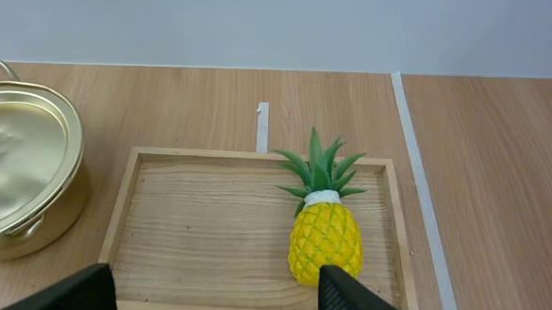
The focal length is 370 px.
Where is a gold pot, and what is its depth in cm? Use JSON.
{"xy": [20, 185], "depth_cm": 28.8}
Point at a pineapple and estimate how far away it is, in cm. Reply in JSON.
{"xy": [326, 234], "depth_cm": 27.3}
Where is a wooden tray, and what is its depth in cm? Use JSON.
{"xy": [197, 241], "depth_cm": 33.1}
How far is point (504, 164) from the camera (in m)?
0.39
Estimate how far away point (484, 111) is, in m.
0.43
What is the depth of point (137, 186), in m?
0.36
